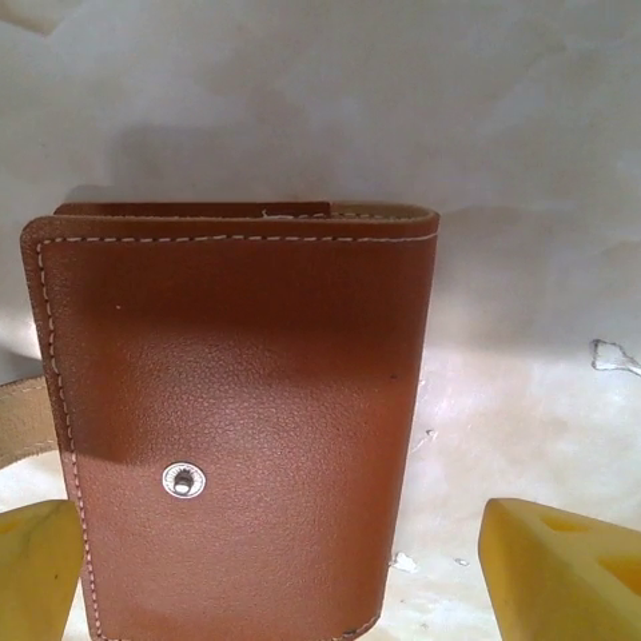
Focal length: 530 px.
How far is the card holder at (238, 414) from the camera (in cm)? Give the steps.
Actual size ~ 7.2 cm
Edges: (54, 421), (411, 421)
Size in pixels = 411 - 54 = 357 px
Depth = focal length * actual size / size in pixels = 530 * 7.2 / 357 = 10.7 cm
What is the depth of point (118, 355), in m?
0.096
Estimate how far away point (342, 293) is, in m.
0.093
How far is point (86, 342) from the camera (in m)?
0.095
